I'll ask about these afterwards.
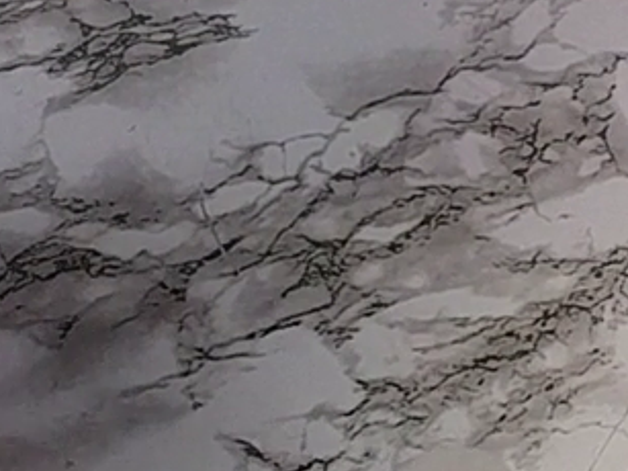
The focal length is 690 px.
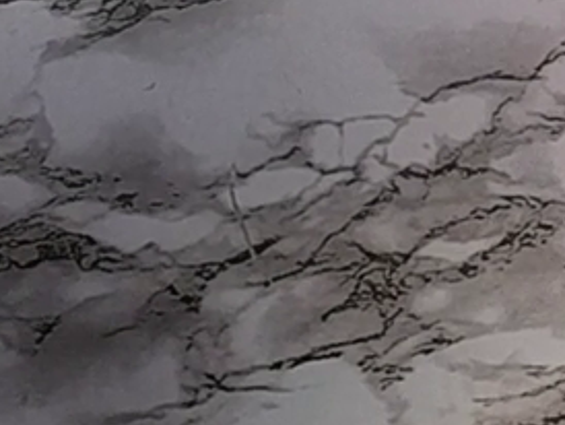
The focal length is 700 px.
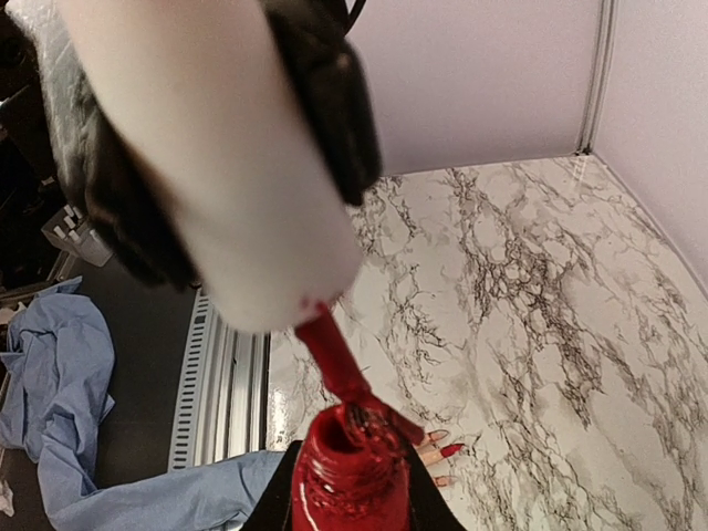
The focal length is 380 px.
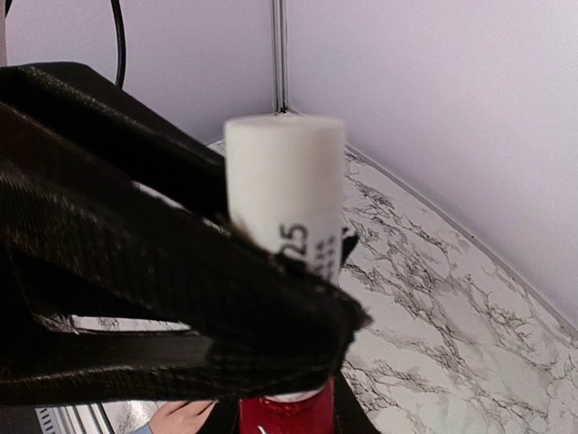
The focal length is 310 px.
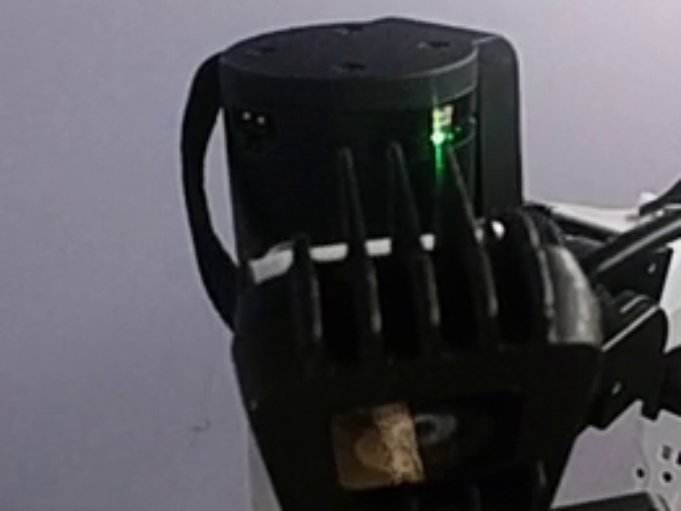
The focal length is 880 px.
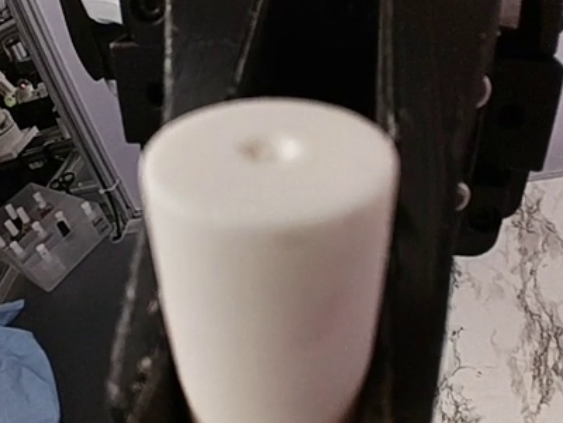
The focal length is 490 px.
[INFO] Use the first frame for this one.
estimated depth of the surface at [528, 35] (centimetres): 25.1
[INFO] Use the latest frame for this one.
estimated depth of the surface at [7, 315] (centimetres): 70.0
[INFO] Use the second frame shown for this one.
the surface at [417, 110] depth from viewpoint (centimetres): 17.9
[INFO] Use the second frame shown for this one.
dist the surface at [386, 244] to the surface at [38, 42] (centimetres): 10.4
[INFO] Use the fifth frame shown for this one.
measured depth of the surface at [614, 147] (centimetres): 65.6
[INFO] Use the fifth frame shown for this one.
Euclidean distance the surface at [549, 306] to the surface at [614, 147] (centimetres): 61.1
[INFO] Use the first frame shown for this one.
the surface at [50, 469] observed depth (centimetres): 18.1
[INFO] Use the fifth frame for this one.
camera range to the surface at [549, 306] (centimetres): 8.2
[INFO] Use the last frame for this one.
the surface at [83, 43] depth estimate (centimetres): 38.6
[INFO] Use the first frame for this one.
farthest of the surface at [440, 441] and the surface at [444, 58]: surface at [444, 58]
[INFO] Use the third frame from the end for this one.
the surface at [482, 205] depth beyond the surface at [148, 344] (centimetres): 48.5
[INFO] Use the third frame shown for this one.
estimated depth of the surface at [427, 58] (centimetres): 64.6
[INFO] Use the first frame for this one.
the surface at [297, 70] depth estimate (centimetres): 23.0
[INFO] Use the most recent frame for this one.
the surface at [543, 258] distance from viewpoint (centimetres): 56.6
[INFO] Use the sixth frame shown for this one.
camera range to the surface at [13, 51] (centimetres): 86.8
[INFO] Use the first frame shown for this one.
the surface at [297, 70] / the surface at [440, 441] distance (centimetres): 12.9
